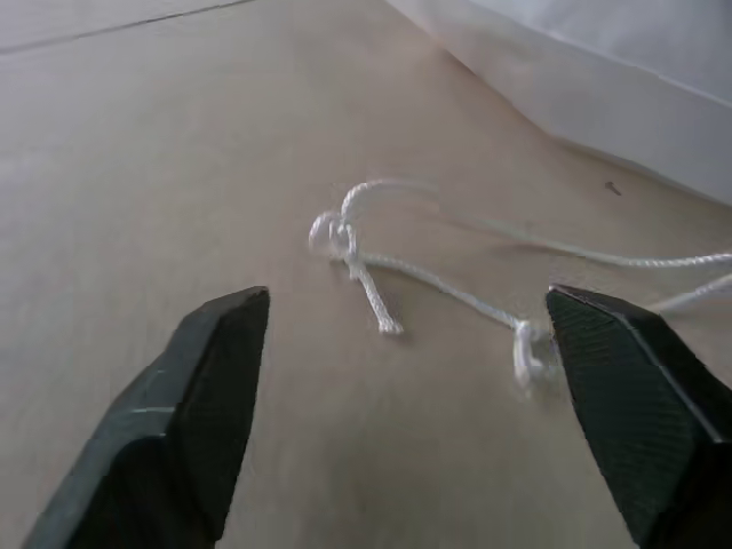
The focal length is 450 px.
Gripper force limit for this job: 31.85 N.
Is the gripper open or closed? The gripper is open.
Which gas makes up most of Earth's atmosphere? Nitrogen makes up most of Earth's atmosphere.
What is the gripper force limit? The gripper force limit is 31.85 N.
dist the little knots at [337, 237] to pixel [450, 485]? 76 mm
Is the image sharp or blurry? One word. Blurry
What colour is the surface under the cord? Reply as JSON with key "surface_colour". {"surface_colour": "beige"}
